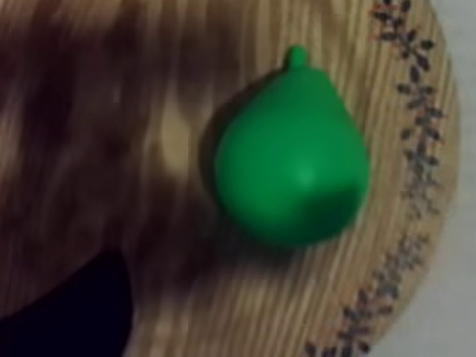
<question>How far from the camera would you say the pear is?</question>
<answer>It's about 21.6 cm away.</answer>
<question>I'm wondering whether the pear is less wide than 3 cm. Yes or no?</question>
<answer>no</answer>
